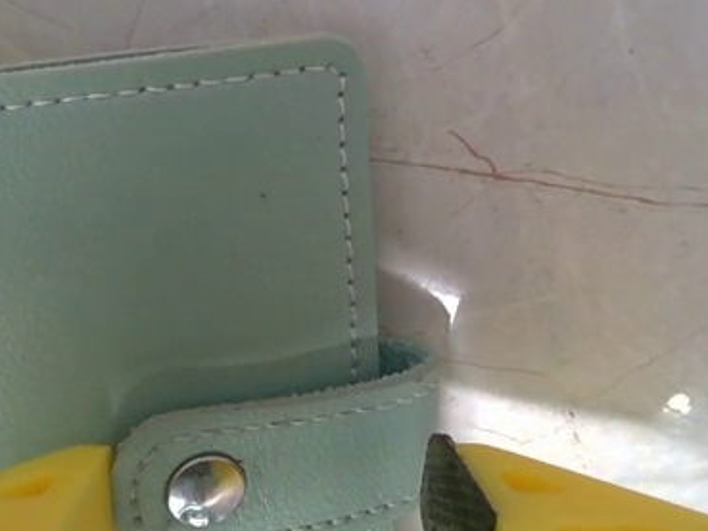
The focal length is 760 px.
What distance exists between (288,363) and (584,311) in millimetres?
38

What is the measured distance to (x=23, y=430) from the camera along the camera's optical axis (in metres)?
0.092

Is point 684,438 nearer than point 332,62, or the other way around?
point 332,62

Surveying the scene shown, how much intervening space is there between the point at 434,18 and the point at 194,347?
0.159 feet

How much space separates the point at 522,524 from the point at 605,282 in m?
0.036

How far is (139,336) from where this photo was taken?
0.090 meters

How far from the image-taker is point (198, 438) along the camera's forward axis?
90mm

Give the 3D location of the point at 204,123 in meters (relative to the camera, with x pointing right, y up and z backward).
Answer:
(-0.017, 0.016, -0.084)

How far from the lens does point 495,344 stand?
105 mm

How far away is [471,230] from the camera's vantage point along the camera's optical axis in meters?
0.098

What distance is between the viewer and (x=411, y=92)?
0.301 ft

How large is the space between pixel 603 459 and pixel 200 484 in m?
0.055

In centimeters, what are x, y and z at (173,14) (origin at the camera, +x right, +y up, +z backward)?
(-2.3, 3.2, -9.3)

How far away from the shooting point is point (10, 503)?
7.3 centimetres

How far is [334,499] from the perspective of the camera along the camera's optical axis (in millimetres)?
98

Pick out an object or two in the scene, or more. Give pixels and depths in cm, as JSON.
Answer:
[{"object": "snap strap", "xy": [294, 476], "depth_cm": 9.5}]
